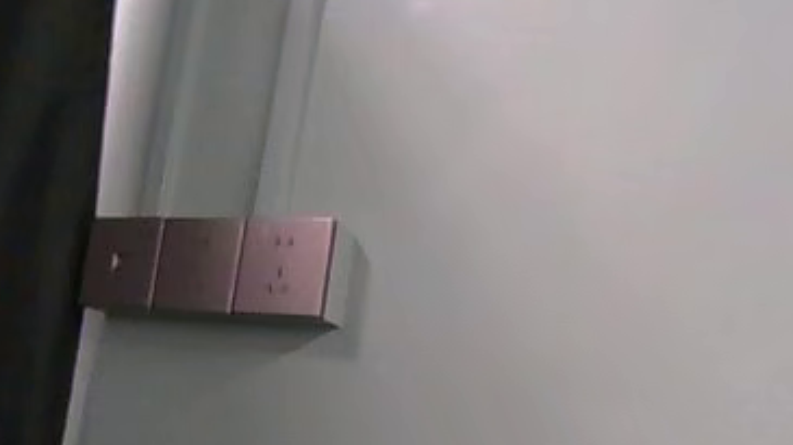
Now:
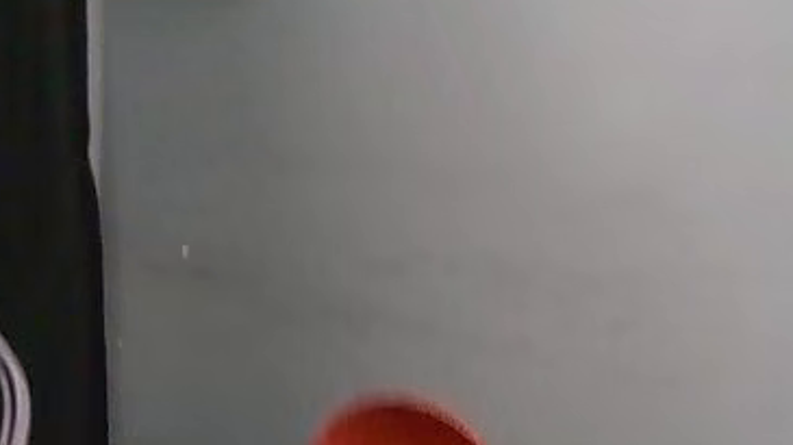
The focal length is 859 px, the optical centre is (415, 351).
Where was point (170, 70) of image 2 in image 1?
[154, 437]
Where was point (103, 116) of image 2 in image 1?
out of view
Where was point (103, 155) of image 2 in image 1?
out of view
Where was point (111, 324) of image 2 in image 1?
out of view
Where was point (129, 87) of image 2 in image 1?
out of view
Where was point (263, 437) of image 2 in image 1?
out of view
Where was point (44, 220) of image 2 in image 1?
out of view
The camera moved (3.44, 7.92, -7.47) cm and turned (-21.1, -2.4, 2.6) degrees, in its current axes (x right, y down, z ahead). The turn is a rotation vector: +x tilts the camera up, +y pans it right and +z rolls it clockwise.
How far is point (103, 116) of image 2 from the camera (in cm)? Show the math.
In image 1: out of view, so can't triangulate
Depth by eye ≈ 89.7 cm
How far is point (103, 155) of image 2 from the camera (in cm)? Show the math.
In image 1: out of view, so can't triangulate
Depth by eye ≈ 90.8 cm
